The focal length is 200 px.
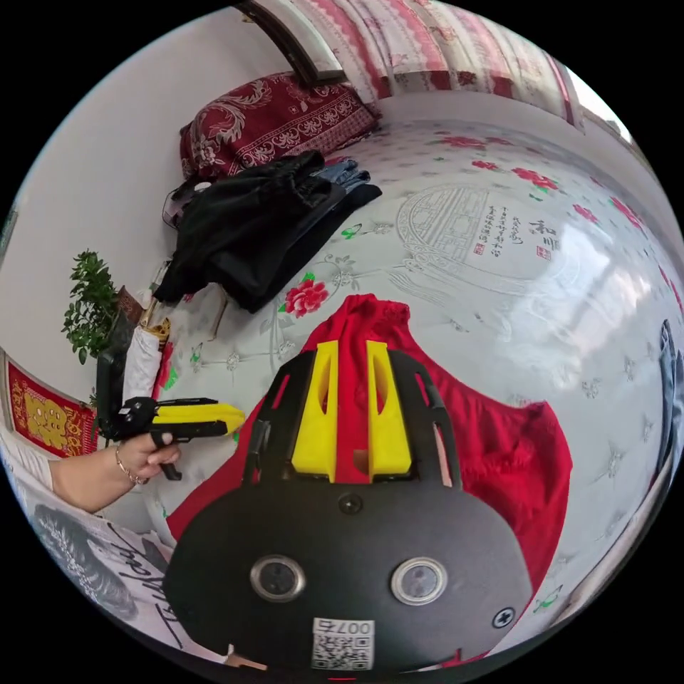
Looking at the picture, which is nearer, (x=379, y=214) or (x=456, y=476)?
(x=456, y=476)

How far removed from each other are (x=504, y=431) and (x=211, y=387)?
45.1cm

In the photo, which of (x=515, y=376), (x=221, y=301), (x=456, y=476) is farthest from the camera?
(x=221, y=301)

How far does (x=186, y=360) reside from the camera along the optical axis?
1.315 feet

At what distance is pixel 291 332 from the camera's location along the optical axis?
0.312 meters

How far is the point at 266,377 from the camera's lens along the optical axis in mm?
293

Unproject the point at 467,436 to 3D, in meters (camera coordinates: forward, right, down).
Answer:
(0.166, 0.123, 0.087)

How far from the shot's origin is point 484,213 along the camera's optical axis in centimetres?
28.2

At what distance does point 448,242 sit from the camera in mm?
280

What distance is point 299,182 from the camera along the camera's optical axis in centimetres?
21.6

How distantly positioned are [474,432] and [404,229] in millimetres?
348

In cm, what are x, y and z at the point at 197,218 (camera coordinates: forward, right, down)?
(22.3, -22.9, -20.3)

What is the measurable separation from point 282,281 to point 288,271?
22mm

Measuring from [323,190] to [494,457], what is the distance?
0.398 metres

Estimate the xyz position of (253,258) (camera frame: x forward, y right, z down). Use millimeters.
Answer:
(245, -125, -125)

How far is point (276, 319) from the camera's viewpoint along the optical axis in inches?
13.23

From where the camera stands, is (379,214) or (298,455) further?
(379,214)

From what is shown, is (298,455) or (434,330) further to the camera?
(434,330)

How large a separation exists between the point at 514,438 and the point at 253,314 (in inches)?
17.39

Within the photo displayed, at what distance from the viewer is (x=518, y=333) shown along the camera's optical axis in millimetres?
190

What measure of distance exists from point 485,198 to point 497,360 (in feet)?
1.260

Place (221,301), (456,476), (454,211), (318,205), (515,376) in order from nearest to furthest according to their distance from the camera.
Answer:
(456,476) < (515,376) < (318,205) < (454,211) < (221,301)

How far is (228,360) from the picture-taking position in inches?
13.40
